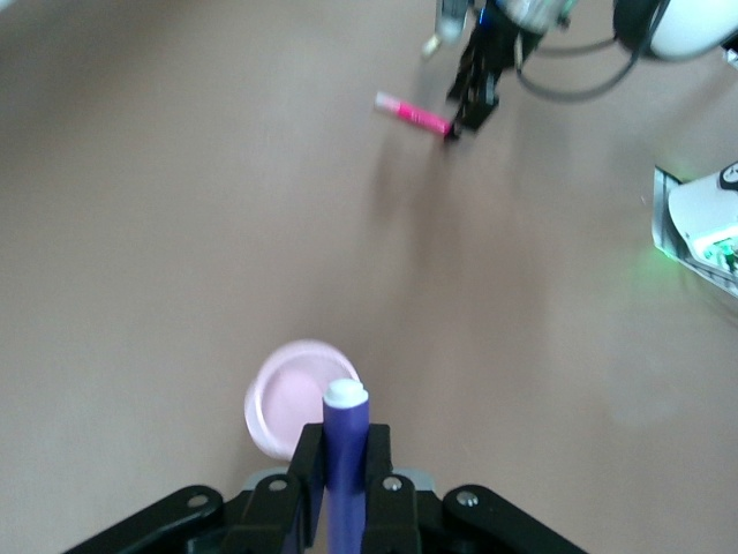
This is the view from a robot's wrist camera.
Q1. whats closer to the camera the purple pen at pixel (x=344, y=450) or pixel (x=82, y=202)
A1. The purple pen at pixel (x=344, y=450).

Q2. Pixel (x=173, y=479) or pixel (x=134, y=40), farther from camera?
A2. Pixel (x=134, y=40).

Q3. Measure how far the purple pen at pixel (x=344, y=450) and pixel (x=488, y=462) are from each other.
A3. 42.4 cm.

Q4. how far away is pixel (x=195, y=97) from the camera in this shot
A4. 52.2 cm.

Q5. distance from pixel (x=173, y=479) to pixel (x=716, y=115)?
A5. 128.9 cm.

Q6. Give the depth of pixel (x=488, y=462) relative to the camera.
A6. 51.7 cm.

